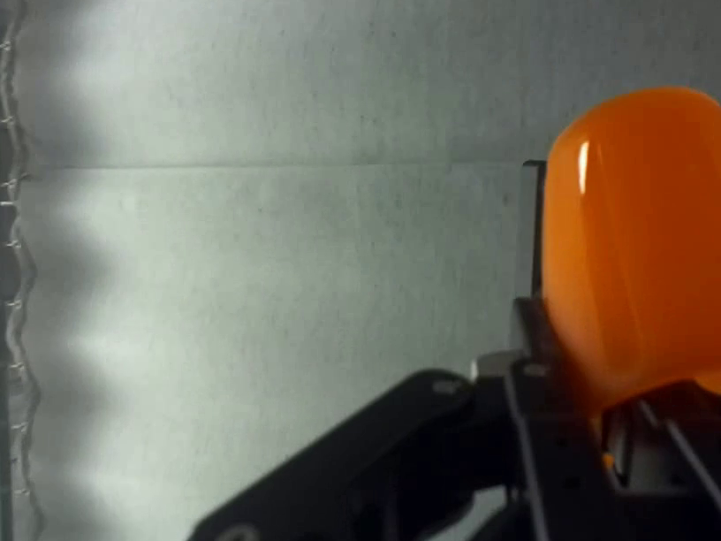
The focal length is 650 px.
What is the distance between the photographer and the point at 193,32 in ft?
4.165

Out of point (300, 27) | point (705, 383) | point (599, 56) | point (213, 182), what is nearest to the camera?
point (705, 383)

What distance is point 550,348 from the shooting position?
134 millimetres

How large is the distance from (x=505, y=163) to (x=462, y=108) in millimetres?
120

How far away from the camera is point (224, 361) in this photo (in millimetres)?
1315

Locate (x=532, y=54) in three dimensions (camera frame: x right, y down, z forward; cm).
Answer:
(28.0, -35.3, 102.6)

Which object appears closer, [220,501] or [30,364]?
[220,501]

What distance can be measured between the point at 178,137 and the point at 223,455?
63.3cm

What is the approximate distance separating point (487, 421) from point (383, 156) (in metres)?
1.052

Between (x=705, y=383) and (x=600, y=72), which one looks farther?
(x=600, y=72)

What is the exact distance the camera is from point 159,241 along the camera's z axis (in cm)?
134.7

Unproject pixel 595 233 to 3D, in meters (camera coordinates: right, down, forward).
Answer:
(0.052, -0.008, 0.139)

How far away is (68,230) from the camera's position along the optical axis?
143.3 cm

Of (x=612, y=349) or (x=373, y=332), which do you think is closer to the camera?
(x=612, y=349)

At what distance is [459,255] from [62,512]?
1065 millimetres

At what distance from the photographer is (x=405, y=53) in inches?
43.71

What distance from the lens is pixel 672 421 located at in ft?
0.324

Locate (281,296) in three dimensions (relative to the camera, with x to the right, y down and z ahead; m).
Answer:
(-0.146, 0.049, 1.251)

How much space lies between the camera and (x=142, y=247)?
1363 mm

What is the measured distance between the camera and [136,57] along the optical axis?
1325mm

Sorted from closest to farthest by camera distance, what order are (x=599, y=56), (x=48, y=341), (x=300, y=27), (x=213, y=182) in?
(x=599, y=56)
(x=300, y=27)
(x=213, y=182)
(x=48, y=341)

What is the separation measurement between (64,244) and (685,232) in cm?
147.7

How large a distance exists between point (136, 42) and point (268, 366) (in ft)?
2.246
